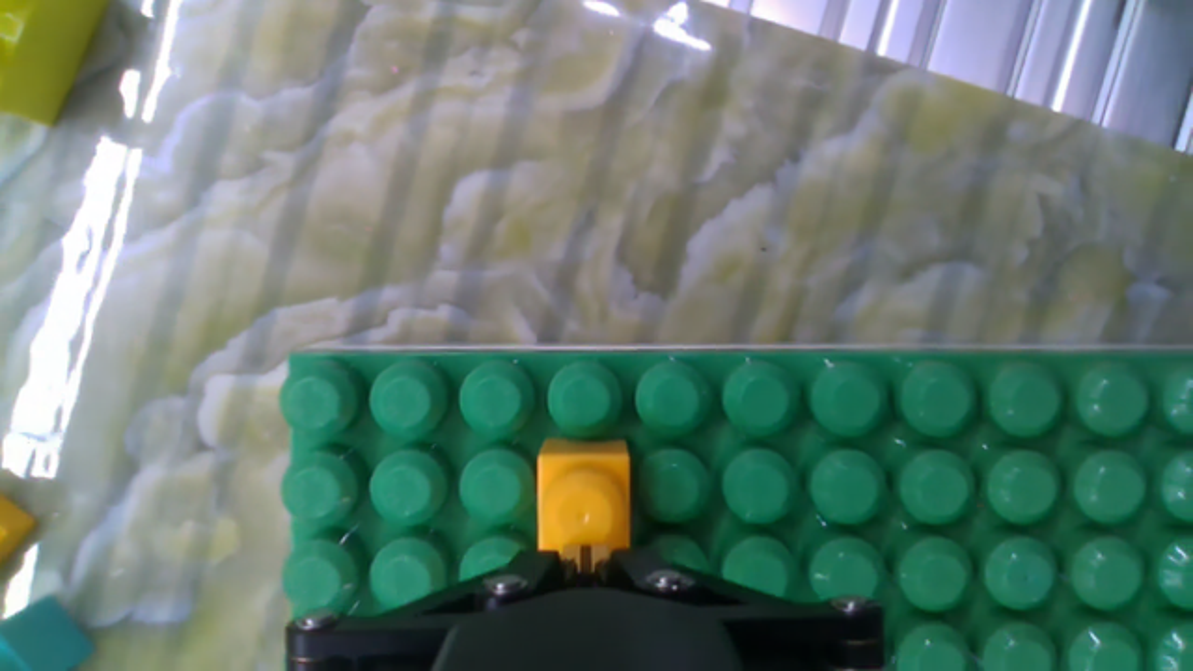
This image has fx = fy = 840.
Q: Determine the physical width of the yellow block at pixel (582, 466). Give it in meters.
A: 0.030
